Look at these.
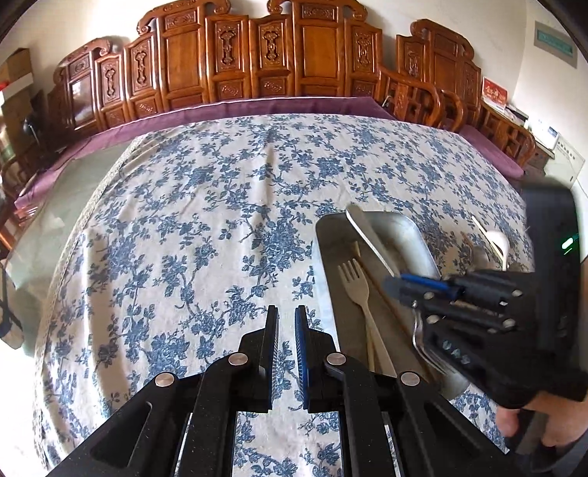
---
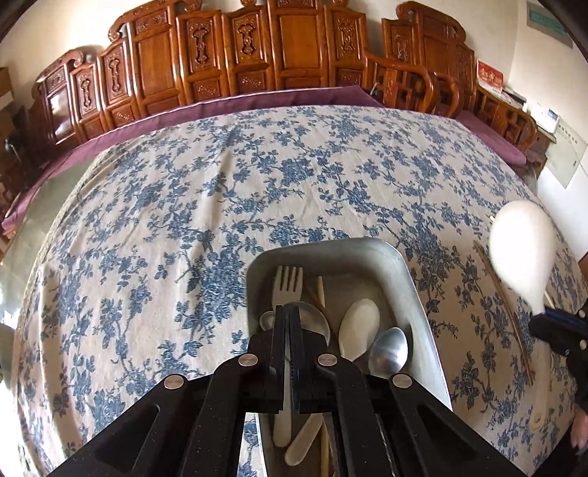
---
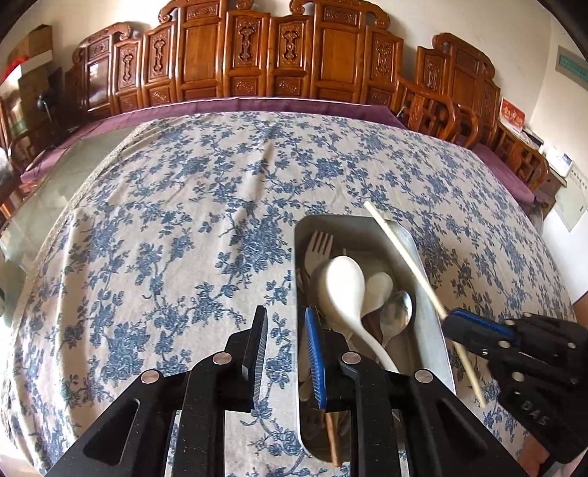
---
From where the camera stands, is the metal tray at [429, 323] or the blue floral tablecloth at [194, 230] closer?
The metal tray.
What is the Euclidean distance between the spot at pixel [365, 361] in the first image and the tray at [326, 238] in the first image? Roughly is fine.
Around 6 in.
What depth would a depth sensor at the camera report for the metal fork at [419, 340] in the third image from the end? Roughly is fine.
Around 5 in.
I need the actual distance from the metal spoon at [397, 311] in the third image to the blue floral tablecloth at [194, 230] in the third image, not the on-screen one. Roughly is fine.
Around 10 in.
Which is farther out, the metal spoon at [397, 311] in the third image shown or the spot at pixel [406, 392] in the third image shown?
The metal spoon at [397, 311] in the third image shown.
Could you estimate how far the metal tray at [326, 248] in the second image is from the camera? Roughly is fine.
Around 7 in.
